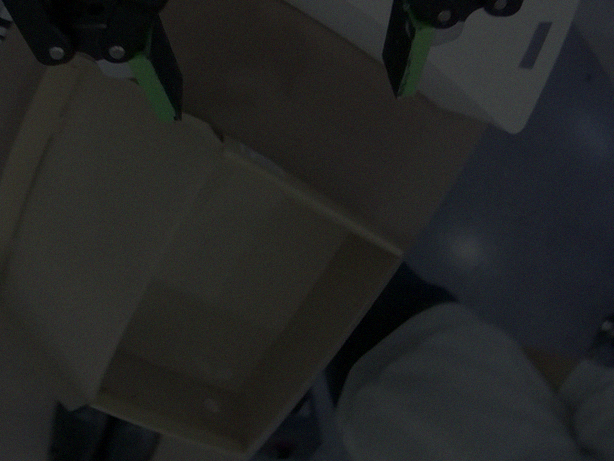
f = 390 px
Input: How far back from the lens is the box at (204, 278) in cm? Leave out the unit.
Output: 48.7
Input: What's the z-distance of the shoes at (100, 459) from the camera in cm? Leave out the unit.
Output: 51.3
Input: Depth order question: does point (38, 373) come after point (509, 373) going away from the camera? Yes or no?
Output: no
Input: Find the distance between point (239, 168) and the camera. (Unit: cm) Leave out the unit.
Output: 44.8
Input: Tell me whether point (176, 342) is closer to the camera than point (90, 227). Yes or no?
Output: no
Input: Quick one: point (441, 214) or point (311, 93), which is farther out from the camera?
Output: point (441, 214)
